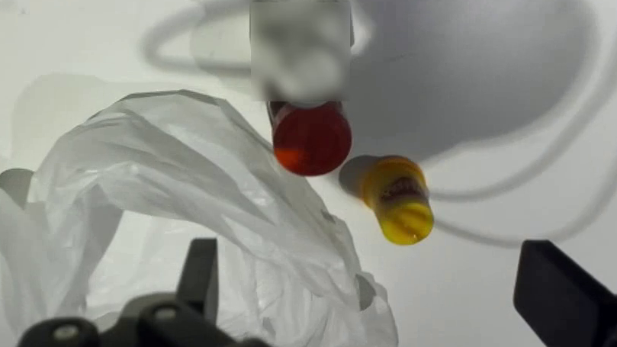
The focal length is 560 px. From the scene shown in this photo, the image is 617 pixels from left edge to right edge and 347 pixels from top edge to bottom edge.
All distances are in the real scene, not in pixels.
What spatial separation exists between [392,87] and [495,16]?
8.2cm

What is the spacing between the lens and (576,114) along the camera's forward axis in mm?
439

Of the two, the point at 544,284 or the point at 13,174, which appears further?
the point at 13,174

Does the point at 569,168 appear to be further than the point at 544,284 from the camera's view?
Yes

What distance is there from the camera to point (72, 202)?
361 mm

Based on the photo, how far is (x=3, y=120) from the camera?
40.5 cm

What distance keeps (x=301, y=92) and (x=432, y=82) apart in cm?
14.3

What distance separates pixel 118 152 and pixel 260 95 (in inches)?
4.38

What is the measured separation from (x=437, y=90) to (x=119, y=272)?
302 mm

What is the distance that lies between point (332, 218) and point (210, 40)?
181 millimetres

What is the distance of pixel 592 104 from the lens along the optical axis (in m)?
0.44

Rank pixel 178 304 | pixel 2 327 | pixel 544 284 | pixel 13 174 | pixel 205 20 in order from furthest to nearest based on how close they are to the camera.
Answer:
pixel 2 327, pixel 13 174, pixel 205 20, pixel 544 284, pixel 178 304

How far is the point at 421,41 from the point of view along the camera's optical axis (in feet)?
1.31

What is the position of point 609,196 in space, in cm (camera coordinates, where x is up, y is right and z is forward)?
(-1.9, 24.7, 48.4)

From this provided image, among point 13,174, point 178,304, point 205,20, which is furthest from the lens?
point 13,174

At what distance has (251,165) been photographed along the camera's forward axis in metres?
0.42

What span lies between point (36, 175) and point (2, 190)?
0.04 m

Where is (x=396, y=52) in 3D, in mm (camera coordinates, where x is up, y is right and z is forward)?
(85, 61, 401)

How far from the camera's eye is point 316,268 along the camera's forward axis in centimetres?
44.7

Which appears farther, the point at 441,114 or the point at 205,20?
the point at 441,114

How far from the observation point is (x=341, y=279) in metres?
0.47

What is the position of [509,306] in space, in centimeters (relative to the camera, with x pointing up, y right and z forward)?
(-12.7, 18.9, 54.7)

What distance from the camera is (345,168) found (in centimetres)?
44.9
